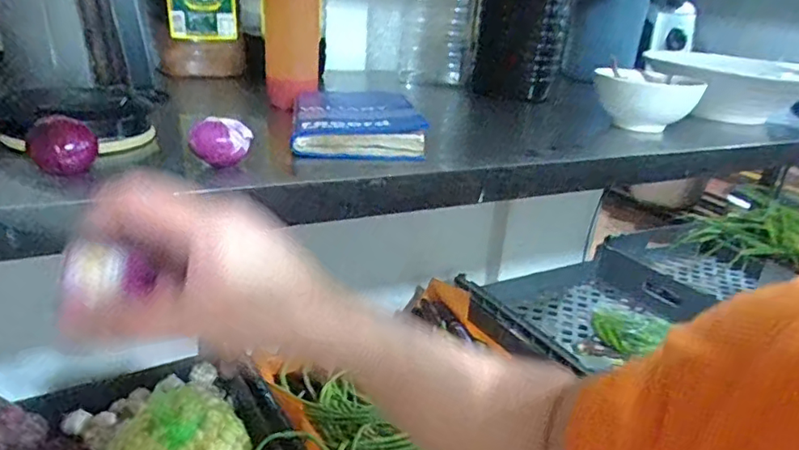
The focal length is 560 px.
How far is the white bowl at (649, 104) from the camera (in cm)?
84.0
